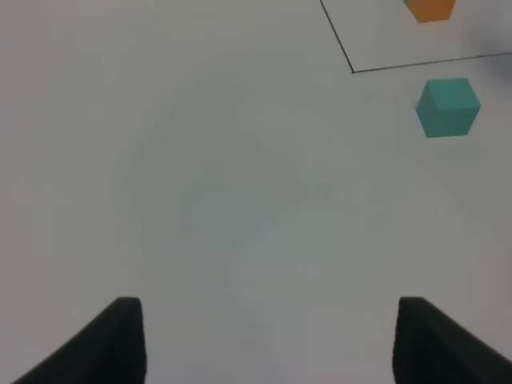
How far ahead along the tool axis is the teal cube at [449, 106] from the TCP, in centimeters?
The fingertips would draw level with the teal cube at [449, 106] after a forward move of 35.3 cm.
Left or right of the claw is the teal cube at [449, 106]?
For alignment with the teal cube at [449, 106], the direction of travel is right.
